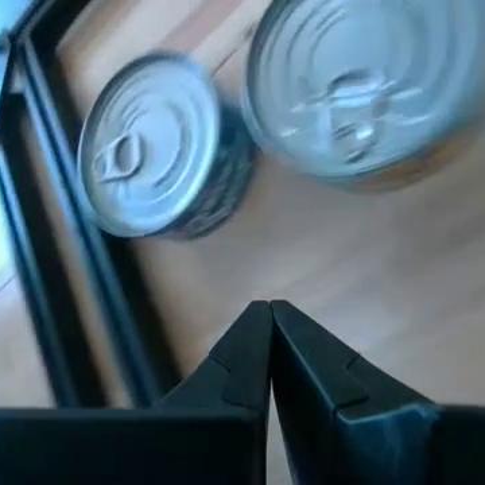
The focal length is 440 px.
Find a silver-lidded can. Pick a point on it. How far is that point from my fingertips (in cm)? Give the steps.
Where the fingertips would meet: at (273, 322), depth ≈ 11.0 cm
Silver-lidded can: at (166, 140), depth ≈ 19.3 cm
Forward = object depth − fingertip depth = 19.3 − 11.0 = 8.3 cm
Right of the fingertips ≈ -4.0 cm
Down from the fingertips ≈ -6.6 cm
Distance = √(forward² + right² + down²) = √(8.3² + (-4.0)² + (-6.6)²) = 11.3 cm
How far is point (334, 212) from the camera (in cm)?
18.3
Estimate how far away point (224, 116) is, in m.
0.183
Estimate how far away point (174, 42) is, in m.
0.243
